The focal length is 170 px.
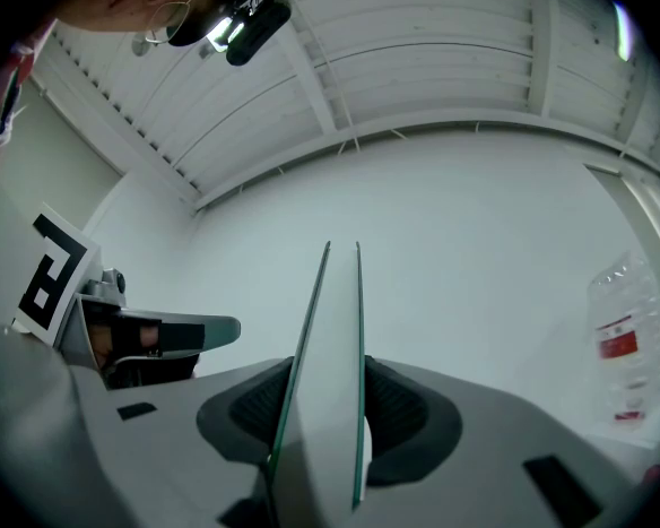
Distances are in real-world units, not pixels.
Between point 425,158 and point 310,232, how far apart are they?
2.773 ft

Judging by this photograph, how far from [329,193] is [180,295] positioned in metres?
1.41

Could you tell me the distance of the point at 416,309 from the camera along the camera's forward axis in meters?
0.53

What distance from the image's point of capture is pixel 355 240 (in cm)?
76.6

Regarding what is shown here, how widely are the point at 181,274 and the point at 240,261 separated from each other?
86.8cm

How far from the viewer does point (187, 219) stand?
1645 millimetres

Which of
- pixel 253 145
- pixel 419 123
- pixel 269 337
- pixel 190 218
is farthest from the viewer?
pixel 190 218

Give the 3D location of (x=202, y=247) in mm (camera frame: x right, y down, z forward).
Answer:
(-1150, -162, 1344)

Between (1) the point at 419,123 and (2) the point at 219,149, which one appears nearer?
(1) the point at 419,123

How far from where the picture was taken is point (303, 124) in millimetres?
1171

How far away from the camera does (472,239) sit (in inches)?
21.84

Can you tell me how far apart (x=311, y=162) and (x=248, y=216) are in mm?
699

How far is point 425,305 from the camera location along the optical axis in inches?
20.41

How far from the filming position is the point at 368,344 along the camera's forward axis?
1.733 feet

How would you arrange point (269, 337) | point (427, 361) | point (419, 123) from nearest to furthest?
point (427, 361) → point (269, 337) → point (419, 123)

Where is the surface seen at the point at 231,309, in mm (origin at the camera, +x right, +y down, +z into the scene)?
(-538, 241, 835)

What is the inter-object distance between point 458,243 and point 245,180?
1724 millimetres

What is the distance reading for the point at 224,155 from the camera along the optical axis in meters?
1.38

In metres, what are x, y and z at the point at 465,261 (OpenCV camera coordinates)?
(0.497, -0.013, 0.530)

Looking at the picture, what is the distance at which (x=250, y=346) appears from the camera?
2.233 ft

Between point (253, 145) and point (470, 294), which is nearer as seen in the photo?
point (470, 294)

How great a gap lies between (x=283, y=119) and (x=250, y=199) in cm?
73.6

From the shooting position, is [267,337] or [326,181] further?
[326,181]
